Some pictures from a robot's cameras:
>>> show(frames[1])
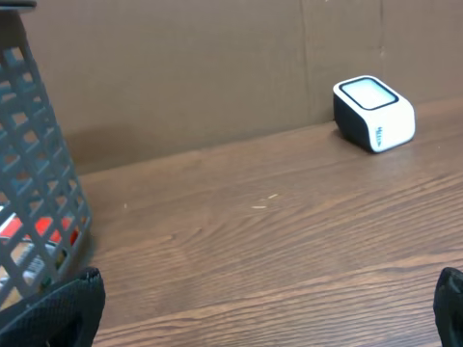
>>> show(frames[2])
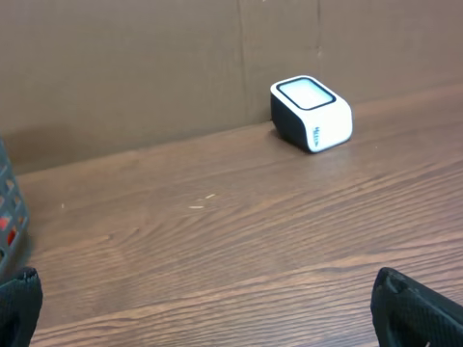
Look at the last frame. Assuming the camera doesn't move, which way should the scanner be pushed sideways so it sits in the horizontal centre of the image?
left
